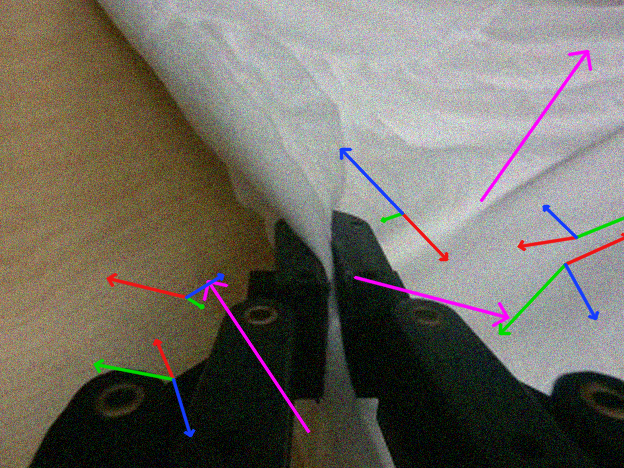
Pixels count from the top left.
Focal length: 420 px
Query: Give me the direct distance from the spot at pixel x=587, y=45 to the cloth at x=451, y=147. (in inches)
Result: 6.7 inches
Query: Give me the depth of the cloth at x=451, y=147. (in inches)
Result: 9.4 inches
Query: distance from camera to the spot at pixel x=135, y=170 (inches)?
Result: 8.5 inches
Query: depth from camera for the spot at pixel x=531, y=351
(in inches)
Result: 7.3 inches
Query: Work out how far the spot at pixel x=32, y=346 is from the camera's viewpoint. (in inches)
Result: 6.4 inches
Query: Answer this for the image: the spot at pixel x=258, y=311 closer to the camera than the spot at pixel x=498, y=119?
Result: yes
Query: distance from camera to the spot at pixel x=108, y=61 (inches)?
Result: 10.1 inches
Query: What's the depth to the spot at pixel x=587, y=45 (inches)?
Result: 12.5 inches
